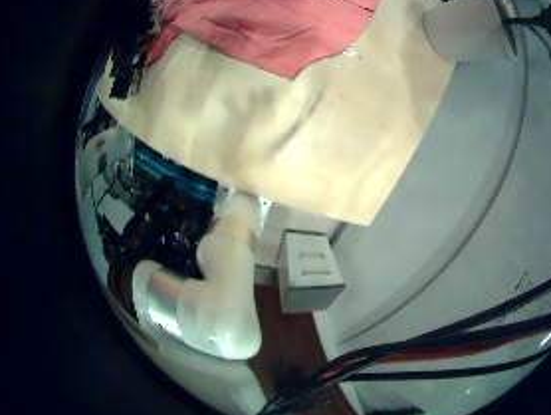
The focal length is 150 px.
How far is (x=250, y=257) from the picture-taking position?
0.793ft

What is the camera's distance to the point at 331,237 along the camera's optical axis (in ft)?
4.165

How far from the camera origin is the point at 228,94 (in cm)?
23.1

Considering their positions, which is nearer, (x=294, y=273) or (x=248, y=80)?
(x=248, y=80)

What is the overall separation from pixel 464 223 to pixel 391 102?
0.637 meters

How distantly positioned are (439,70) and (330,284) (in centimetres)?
121.0

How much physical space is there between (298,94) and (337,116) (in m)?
0.087

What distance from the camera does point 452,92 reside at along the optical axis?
0.230 metres

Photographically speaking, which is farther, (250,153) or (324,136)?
(250,153)

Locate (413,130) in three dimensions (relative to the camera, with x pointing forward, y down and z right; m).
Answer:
(0.212, -0.175, 0.314)

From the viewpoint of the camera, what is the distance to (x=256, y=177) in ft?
1.043

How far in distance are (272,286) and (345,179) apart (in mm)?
1532

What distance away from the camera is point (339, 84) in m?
0.193

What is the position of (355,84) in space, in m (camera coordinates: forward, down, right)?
(0.186, -0.229, 0.130)

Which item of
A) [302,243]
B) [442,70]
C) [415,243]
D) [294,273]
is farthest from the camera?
[302,243]

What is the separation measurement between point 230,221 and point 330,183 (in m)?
0.213

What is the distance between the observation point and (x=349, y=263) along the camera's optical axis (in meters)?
1.008

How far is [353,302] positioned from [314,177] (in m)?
1.049

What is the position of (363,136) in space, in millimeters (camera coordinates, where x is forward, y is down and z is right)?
(243, -145, 173)

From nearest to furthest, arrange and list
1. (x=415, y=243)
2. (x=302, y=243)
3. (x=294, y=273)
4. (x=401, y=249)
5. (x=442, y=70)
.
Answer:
(x=442, y=70), (x=415, y=243), (x=401, y=249), (x=294, y=273), (x=302, y=243)

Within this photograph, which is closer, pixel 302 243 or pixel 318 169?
pixel 318 169

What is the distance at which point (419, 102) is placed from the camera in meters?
0.169

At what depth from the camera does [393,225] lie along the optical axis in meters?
0.681
